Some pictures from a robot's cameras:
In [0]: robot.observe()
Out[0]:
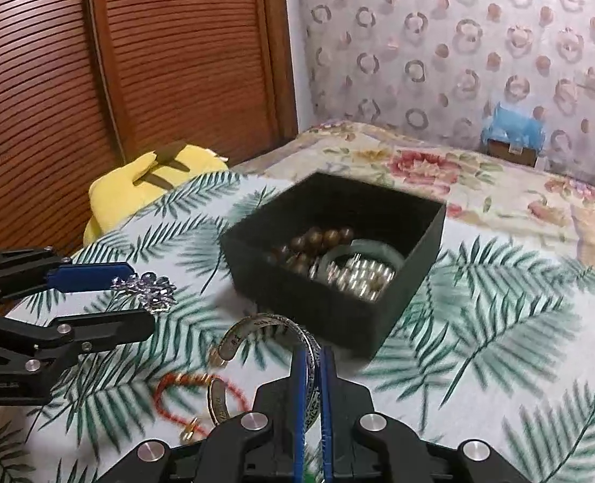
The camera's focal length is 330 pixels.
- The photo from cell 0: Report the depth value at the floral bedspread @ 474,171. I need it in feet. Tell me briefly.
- About 3.5 feet.
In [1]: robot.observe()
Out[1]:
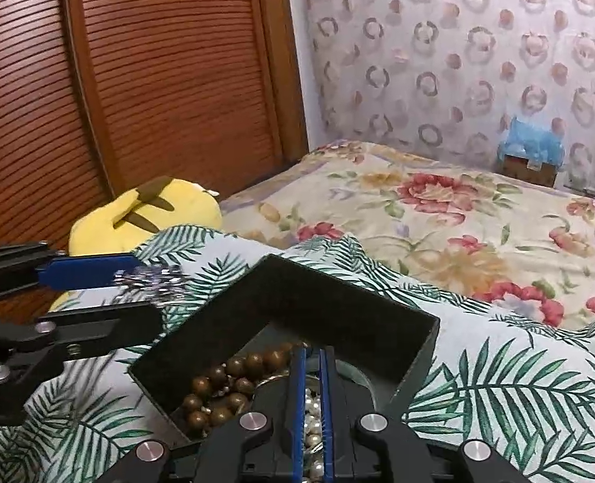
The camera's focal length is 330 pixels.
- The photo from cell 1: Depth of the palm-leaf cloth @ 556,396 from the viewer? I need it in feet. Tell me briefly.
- Approximately 0.5 feet.
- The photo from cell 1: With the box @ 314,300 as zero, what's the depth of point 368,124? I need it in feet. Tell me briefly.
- 6.0 feet.
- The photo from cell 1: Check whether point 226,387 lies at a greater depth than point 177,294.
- Yes.
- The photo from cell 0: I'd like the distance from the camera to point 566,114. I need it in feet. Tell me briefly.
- Looks like 4.4 feet.
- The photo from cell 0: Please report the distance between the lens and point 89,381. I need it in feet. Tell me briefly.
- 0.7 feet from the camera.
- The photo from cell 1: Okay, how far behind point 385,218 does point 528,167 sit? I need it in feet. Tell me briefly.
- Roughly 1.4 feet farther from the camera.
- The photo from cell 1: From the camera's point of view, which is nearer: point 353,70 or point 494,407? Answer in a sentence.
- Point 494,407 sits closer.
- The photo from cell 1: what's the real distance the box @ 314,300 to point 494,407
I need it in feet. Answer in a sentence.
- My estimate is 0.5 feet.
